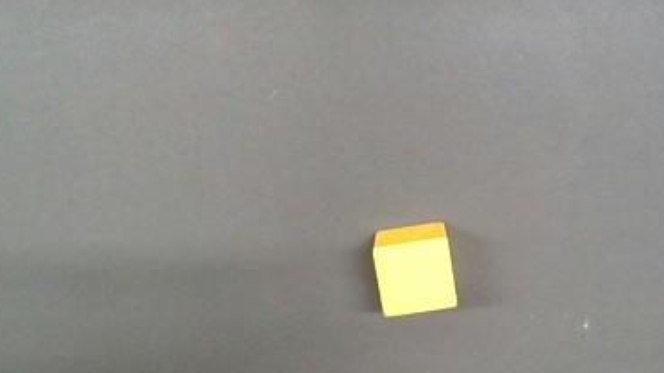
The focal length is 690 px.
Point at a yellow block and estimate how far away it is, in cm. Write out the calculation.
Location: (411, 254)
Edge pixels: (377, 274), (452, 264)
Span in pixels = sqrt((452 - 377)^2 + (274 - 264)^2) = 76 px
Real span: about 4.9 cm
Depth = focal length * real span / span in pixels = 690 * 4.9 / 76 = 44.5 cm
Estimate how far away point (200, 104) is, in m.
0.488
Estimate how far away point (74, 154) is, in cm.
50.0
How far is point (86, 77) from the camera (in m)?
0.487
